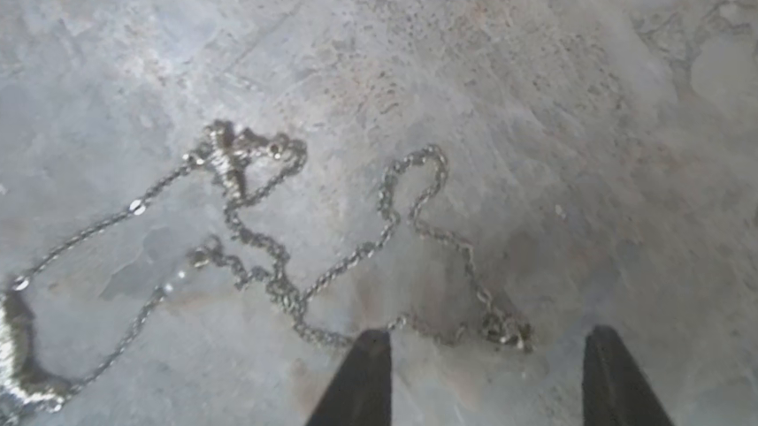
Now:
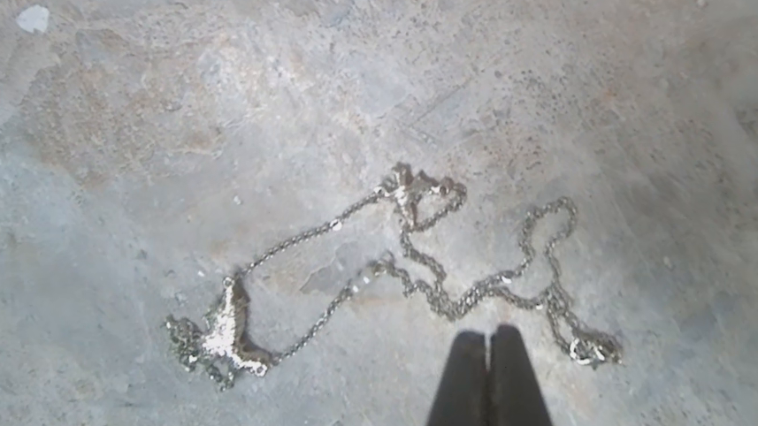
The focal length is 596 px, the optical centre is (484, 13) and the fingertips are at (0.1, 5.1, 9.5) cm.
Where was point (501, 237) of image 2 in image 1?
[355, 202]
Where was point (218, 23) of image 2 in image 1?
out of view
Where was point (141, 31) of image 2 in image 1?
out of view
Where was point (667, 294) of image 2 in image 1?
[561, 250]
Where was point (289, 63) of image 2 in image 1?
out of view
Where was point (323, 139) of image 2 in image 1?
[111, 97]
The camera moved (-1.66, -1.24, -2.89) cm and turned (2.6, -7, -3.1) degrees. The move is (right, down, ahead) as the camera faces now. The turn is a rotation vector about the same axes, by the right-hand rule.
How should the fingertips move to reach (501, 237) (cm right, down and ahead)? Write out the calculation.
Same point in image 1: (355, 202)
Lens distortion: small
With the camera's turn undone = (355, 202) rotated by (-2.6, 7, 3.1) degrees = (418, 223)
Parallax in x = 418 - 501 = -83 px
Pixels from centre = 418 - 484 = -66 px
Depth = (focal length × move right - pixels from centre × move ahead) / parallax = (596 × (-1.66) - (-66) × (-2.89)) / (-83) = (-989.36 - 190.74) / (-83) = -1180.1 / (-83) = 14.2 cm
Right of the camera ≈ 0.4 cm
Down from the camera ≈ 5.0 cm
Offset = (right, down, depth) - fingertips = (0.4, 5.0, 14.2) - (0.1, 5.1, 9.5) = (0.3, -0.1, 4.7) cm
Between the fingers? no
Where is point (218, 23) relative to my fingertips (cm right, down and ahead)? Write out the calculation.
Same point in image 1: out of view, so can't triangulate
Depth ≈ 14.8 cm
Right of the camera = (x - centre x) × depth / focal length = (218 - 484) × 14.8 / 596 = -6.6 cm
Down from the camera = (y - centre y) × depth / focal length = (23 - 13) × 14.8 / 596 = 0.2 cm
Offset = (right, down, depth) - fingertips = (-6.6, 0.2, 14.8) - (0.1, 5.1, 9.5) = (-6.7, -4.9, 5.3) cm
Between the fingers? no
